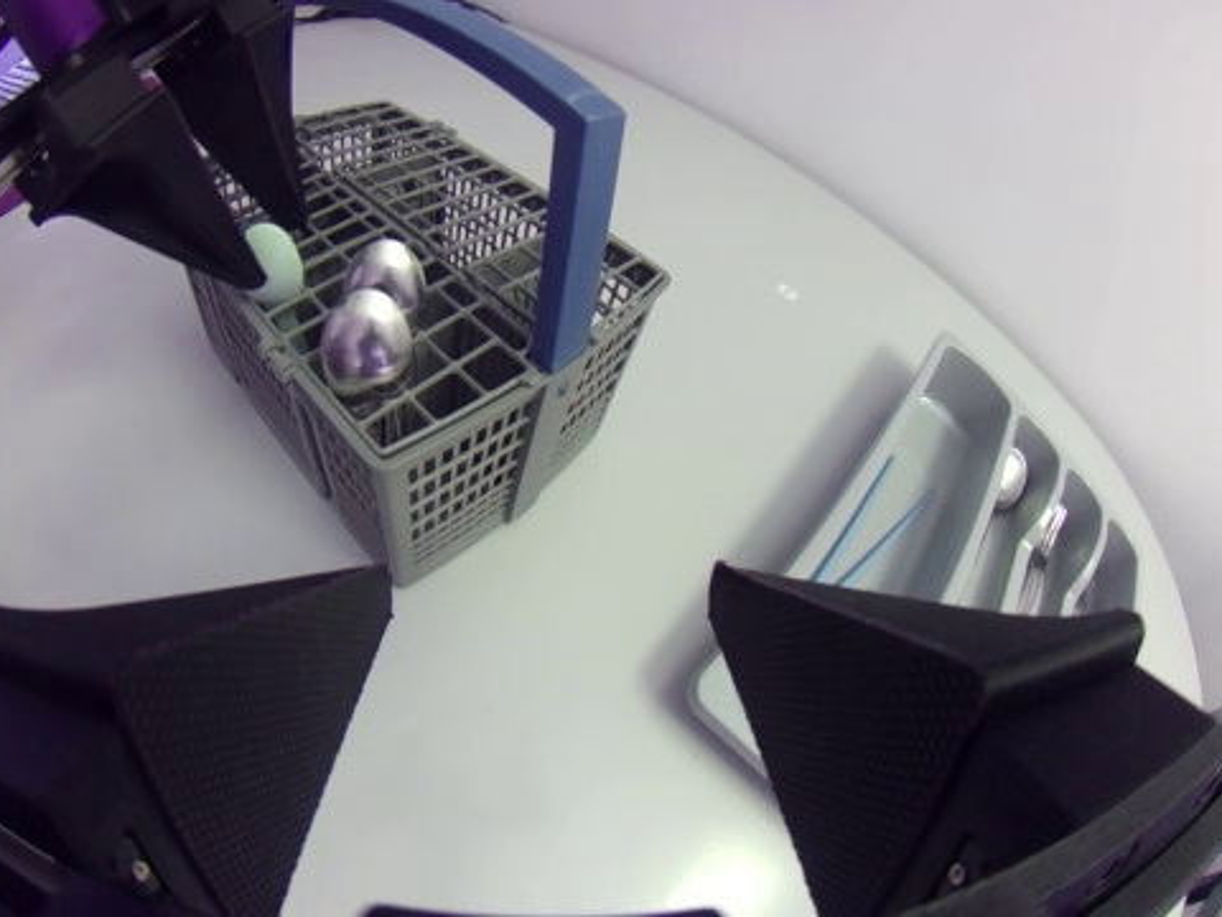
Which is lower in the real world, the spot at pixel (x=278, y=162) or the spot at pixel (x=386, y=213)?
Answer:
The spot at pixel (x=386, y=213)
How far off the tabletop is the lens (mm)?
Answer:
263 mm
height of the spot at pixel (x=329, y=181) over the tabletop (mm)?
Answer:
119 mm
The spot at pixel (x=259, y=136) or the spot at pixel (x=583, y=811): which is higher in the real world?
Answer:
The spot at pixel (x=259, y=136)
